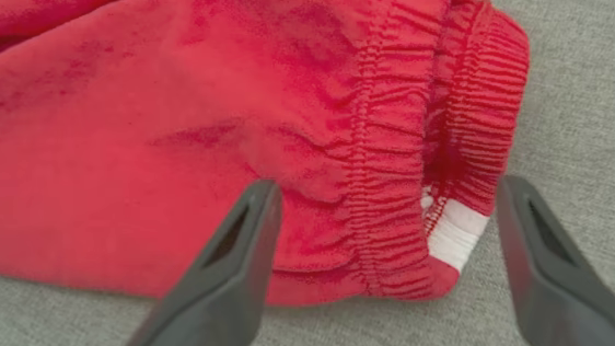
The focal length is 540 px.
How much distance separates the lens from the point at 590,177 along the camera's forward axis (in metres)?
0.162

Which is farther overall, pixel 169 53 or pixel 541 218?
pixel 169 53

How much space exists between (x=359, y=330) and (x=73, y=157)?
0.116 m

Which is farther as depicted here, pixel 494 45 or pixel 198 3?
pixel 198 3

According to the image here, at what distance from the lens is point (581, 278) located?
0.079 meters

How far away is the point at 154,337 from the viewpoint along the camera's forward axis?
0.252ft

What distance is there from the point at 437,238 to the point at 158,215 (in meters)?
0.088

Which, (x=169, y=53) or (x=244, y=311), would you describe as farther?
(x=169, y=53)

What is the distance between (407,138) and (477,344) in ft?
0.207

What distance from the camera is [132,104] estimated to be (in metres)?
0.191

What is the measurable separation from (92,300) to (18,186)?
0.049m

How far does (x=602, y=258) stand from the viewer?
0.149m

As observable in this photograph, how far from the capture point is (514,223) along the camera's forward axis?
0.308 ft

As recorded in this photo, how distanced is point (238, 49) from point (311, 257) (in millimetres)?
68

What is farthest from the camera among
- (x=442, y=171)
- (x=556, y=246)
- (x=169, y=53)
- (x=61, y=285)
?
(x=61, y=285)

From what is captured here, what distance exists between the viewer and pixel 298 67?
6.09 inches

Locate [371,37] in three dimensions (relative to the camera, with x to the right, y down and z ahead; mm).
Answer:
(17, -35, 136)

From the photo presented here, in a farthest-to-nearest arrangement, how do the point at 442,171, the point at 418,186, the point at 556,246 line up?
the point at 442,171 → the point at 418,186 → the point at 556,246

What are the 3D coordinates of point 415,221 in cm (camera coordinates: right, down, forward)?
(2.8, 1.2, 13.6)

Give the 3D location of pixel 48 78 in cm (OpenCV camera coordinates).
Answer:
(-9.3, -3.5, 20.5)

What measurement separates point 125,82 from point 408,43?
4.18 inches

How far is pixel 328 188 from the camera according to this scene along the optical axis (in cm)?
14.0

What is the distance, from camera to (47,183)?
0.654ft
